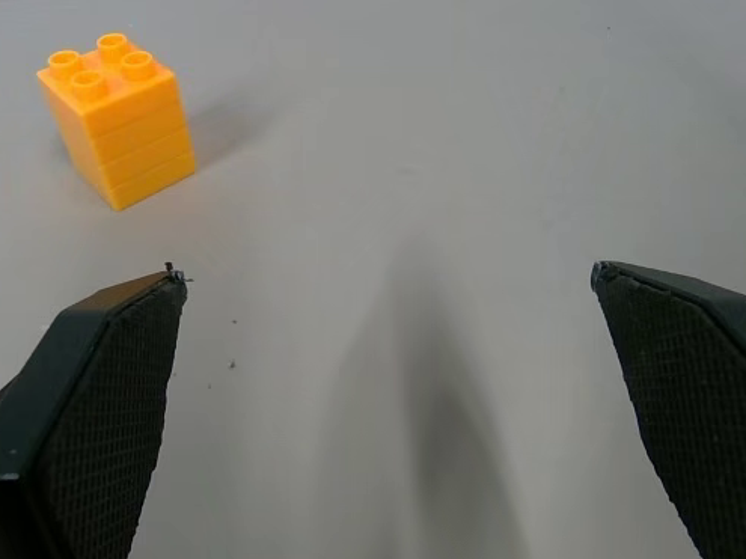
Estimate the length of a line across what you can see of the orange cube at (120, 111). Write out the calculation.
True size ~ 4.9 cm
Opposite edges: (95, 48), (153, 193)
Size in pixels = sqrt((153 - 95)**2 + (193 - 48)**2) = 156 px
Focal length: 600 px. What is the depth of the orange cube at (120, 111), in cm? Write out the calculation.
Depth = focal length * true size / size in pixels = 600 * 4.9 / 156 = 18.8 cm
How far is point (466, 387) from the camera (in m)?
0.145
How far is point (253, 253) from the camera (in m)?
0.177
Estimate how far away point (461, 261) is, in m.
0.175
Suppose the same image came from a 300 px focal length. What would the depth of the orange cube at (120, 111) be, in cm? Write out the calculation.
Depth = focal length * true size / size in pixels = 300 * 4.9 / 156 = 9.4 cm
